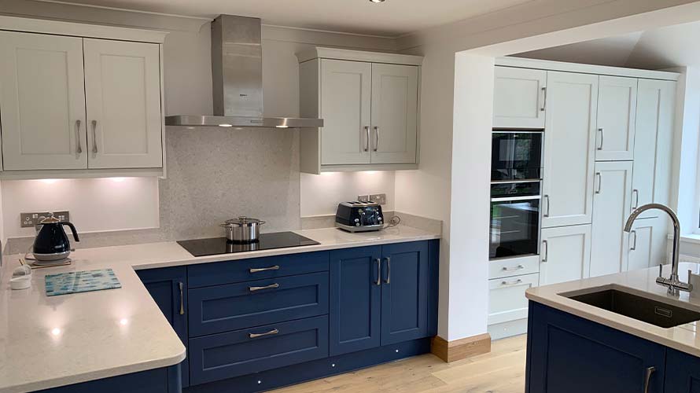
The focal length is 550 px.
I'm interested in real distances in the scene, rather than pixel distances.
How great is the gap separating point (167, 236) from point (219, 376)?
966 mm

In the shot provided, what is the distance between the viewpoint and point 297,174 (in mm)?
3996

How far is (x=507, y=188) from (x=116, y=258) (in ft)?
8.97

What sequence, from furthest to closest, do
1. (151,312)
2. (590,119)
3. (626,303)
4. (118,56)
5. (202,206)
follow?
(590,119) → (202,206) → (118,56) → (626,303) → (151,312)

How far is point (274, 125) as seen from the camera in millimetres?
3459

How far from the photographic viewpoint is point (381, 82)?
154 inches

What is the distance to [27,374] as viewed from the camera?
5.28 ft

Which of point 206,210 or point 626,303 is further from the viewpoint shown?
point 206,210

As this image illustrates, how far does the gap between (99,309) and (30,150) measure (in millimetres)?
1200

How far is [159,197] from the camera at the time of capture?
11.6ft

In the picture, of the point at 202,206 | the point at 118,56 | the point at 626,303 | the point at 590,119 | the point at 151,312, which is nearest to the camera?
the point at 151,312

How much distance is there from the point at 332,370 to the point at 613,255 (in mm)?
2701

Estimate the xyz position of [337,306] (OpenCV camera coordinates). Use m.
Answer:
(-0.08, 0.71, 3.59)

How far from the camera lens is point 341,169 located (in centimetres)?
383

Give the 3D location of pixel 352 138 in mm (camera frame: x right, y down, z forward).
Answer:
(19, -404, 3850)

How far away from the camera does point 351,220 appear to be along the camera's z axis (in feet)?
12.8

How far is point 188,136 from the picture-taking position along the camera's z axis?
3584mm

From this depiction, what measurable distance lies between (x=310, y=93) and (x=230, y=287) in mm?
1435

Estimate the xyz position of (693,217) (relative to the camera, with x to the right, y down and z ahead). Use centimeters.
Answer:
(321, 19, 515)

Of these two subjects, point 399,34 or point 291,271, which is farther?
point 399,34

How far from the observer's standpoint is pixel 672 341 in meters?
1.89

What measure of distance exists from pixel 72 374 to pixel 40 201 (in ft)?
6.40
